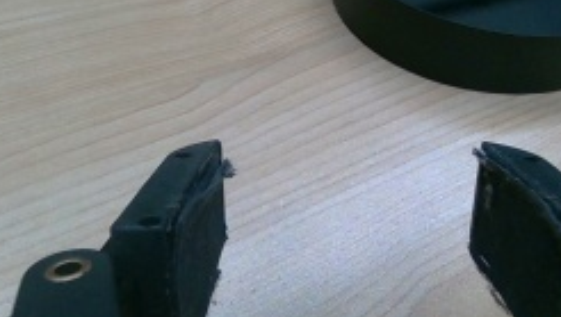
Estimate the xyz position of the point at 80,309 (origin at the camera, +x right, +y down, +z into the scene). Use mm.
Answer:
(-24, 18, 62)

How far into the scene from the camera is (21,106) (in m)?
0.206

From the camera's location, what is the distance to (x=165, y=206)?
0.078m

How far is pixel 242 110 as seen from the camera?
203mm

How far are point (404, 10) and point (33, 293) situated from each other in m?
0.176

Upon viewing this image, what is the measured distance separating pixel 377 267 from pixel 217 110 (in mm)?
90

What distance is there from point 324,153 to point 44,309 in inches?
5.35

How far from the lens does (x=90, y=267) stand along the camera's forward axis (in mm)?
69

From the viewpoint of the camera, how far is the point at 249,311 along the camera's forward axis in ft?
0.495

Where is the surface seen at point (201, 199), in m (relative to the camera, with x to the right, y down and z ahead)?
(-0.013, 0.007, 0.086)

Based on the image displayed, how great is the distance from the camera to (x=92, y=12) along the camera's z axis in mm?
245

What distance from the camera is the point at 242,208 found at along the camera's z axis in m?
0.174

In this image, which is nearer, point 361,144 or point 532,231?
point 532,231

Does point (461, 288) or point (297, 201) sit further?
point (297, 201)

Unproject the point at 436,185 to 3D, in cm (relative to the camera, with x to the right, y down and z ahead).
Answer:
(5.7, 1.0, 17.8)

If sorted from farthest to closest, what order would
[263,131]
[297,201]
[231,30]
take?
[231,30]
[263,131]
[297,201]

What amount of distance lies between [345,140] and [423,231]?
0.047m

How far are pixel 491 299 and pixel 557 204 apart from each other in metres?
0.087

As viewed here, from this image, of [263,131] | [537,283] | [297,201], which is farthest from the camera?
[263,131]

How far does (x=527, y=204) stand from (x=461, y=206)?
95mm

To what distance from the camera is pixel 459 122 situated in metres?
0.197

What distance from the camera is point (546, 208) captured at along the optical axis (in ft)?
0.251

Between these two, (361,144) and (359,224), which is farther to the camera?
(361,144)
